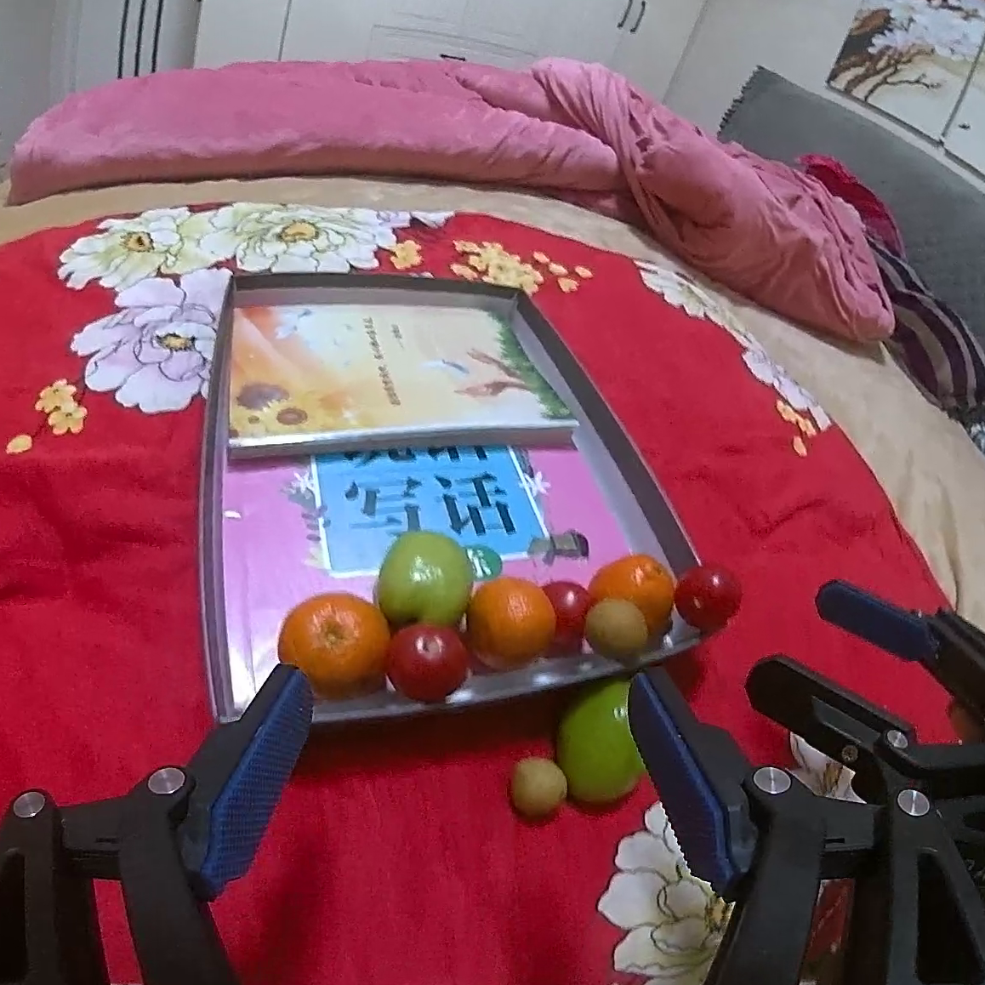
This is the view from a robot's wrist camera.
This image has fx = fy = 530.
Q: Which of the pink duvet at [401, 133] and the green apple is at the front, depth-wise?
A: green apple
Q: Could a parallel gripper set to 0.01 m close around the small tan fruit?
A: no
